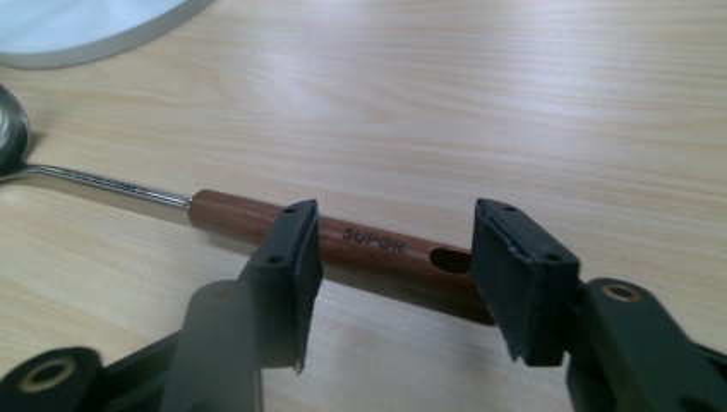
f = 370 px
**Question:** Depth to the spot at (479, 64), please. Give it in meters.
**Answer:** ~0.203 meters

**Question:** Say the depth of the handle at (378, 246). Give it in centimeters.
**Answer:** ~12.7 centimeters

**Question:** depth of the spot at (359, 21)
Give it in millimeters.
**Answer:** ~245 millimeters

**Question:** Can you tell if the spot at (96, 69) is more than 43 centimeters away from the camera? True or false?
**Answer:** false

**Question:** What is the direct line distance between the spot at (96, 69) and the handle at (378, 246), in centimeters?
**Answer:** ~25.1 centimeters

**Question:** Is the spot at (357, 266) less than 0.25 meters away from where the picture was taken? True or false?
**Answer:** true

